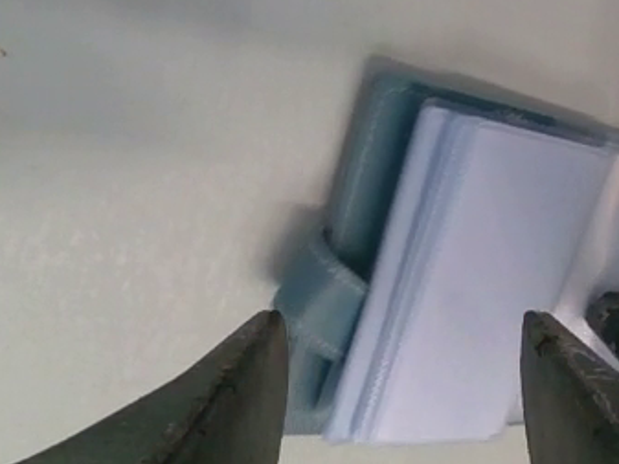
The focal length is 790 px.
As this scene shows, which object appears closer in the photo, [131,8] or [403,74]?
[131,8]

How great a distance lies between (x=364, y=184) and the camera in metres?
0.20

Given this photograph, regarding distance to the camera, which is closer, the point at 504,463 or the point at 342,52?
the point at 342,52

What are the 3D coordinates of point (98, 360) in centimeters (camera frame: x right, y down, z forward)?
(-5.0, 3.1, 19.7)

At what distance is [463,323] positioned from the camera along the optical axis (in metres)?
0.22

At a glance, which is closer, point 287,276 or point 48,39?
point 48,39

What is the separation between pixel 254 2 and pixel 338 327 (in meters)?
0.08

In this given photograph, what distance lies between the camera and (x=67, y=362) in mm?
194

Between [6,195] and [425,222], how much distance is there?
0.10 meters

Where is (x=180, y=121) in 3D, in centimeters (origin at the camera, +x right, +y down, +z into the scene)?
(-2.8, -2.5, 18.2)

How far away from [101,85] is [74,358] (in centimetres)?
6.6

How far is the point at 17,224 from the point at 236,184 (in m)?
0.05

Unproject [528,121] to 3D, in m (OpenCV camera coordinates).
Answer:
(0.060, -0.030, 0.211)

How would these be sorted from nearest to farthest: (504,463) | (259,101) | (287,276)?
(259,101)
(287,276)
(504,463)

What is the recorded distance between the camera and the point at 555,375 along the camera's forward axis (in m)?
0.11

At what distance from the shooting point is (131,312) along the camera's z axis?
19.5 centimetres

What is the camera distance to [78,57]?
169mm

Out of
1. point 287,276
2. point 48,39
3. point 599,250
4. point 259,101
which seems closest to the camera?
point 48,39

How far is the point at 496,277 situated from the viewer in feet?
0.71

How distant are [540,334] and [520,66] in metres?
0.11

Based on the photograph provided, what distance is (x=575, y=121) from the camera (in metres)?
0.22

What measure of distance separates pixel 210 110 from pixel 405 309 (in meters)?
0.07

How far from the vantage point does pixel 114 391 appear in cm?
20.2
